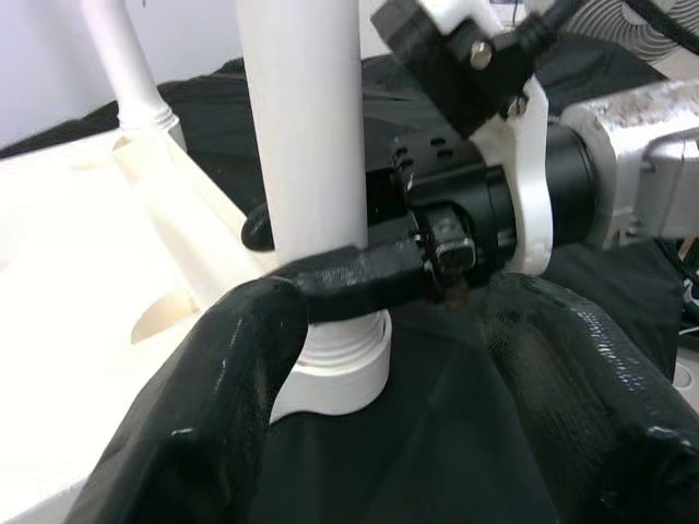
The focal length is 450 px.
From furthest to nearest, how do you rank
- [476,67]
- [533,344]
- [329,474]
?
[329,474] > [476,67] > [533,344]

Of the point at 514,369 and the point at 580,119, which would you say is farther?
the point at 580,119

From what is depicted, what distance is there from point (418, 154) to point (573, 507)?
121mm

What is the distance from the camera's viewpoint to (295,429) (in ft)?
0.792

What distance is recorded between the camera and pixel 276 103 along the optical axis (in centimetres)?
13.5

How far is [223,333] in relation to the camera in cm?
6.9

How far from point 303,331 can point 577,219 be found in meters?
0.111

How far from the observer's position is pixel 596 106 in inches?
6.10

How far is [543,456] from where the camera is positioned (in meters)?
0.072

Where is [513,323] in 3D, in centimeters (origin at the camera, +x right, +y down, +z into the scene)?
(3.0, 1.2, 8.5)

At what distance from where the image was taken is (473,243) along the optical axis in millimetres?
146

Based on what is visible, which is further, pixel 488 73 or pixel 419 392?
pixel 419 392

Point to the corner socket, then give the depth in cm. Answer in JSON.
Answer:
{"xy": [333, 365], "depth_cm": 20.5}

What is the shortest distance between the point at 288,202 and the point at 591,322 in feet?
0.338

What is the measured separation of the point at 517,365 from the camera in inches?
3.26

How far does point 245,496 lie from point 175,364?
0.89 inches

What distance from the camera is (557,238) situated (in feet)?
0.538

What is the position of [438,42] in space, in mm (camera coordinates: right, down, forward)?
(22, -58, 119)
